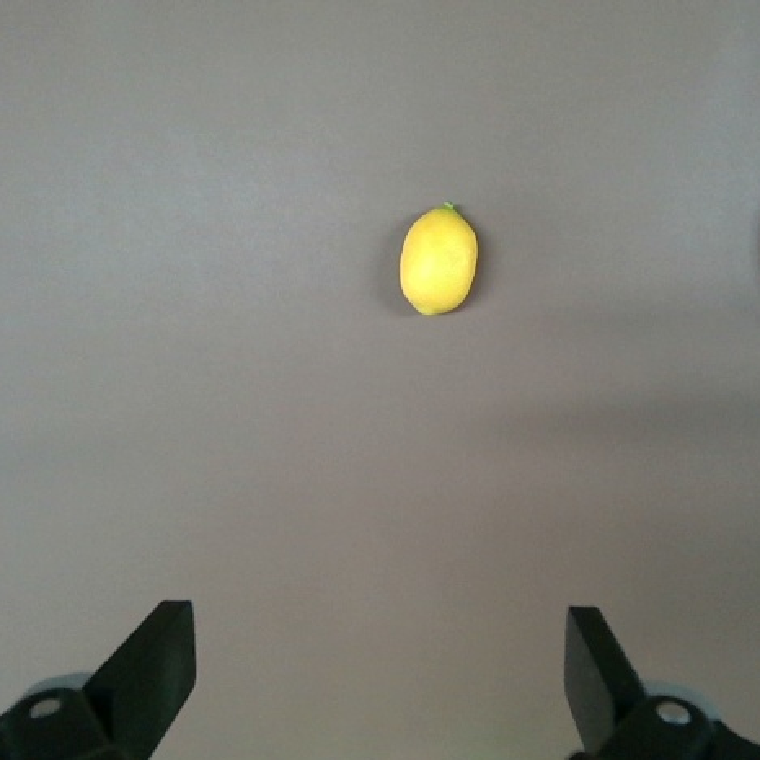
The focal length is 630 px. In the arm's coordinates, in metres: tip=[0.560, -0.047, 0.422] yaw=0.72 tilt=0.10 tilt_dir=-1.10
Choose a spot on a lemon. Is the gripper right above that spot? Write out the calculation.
Lemon: at (439, 251)
Where the gripper would land: (420, 382)
Gap right in the image ≈ 0.017 m
Gap up in the image ≈ 0.114 m
Image right, in the arm's axes = (cos(yaw), sin(yaw)) = (cos(0.72), sin(0.72)) = (0.752, 0.659)
Image up, in the arm's axes = (-sin(yaw), cos(yaw)) = (-0.659, 0.752)
Move = gap right × image right + gap up × image up = 0.017 × (0.752, 0.659) + 0.114 × (-0.659, 0.752) = (-0.062, 0.097) m
Target = tip + move = (0.560, -0.047) + (-0.062, 0.097) = (0.498, 0.050) m
Length of the move = √((-0.062)² + 0.097²) = 0.115 m
Lined up (within 0.02 m)? 0.115 ≥ 0.02, so no
